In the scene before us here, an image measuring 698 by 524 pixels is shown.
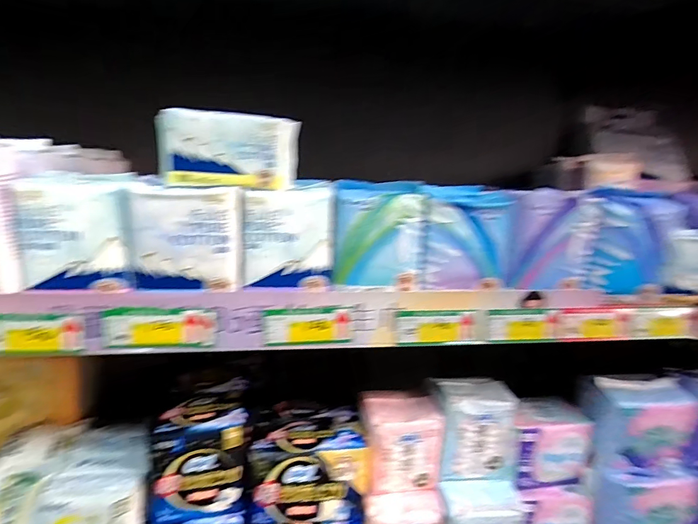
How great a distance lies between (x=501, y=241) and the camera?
1.436 ft

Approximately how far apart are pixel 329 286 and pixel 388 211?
0.097 metres

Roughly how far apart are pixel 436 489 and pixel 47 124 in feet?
2.834

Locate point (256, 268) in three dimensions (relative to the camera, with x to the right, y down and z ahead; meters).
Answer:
(-0.094, 0.007, 0.417)

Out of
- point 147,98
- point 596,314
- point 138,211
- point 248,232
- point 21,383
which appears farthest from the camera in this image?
point 147,98

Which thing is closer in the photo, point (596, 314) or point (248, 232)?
point (248, 232)

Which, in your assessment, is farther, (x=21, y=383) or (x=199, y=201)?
(x=21, y=383)

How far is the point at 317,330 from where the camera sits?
0.417 m

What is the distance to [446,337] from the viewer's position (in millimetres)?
442

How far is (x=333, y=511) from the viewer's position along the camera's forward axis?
498mm

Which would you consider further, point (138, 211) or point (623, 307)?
point (623, 307)

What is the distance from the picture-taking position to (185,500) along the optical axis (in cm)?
46.7

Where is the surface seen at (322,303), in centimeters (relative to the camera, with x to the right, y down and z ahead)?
(-2.7, 4.2, 41.5)

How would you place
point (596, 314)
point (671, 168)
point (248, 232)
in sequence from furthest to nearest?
point (671, 168)
point (596, 314)
point (248, 232)

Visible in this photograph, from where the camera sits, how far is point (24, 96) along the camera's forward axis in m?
0.686

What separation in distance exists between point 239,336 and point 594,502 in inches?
21.66

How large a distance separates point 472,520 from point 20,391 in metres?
0.631

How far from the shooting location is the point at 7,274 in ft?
1.211

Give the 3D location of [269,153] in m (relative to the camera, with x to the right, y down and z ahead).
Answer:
(-0.075, -0.103, 0.394)

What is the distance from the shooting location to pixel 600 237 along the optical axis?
451 millimetres

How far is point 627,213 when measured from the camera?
0.445 m

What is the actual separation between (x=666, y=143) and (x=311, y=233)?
0.646 metres

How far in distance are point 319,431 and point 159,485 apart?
0.188m
